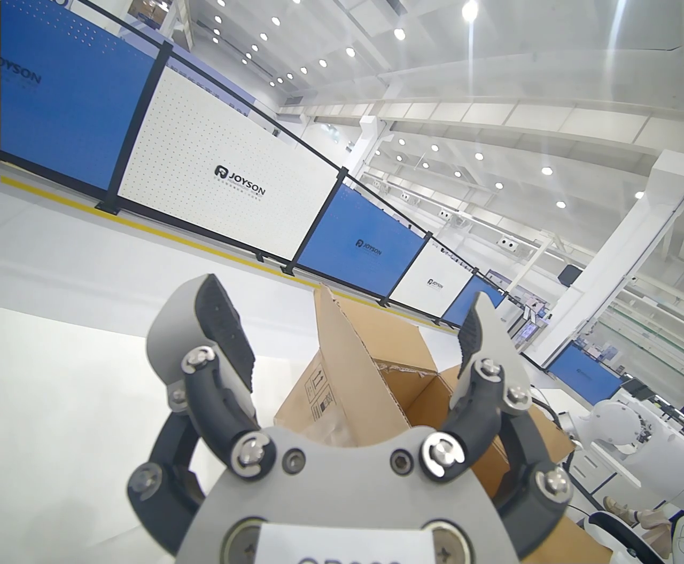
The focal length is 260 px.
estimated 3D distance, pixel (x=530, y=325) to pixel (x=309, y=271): 19 feet
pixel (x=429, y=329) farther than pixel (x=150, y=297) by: 9 feet
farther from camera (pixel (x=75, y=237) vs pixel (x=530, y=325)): pixel (x=530, y=325)
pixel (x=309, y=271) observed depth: 9 feet
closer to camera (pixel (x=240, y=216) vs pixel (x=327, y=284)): pixel (x=240, y=216)
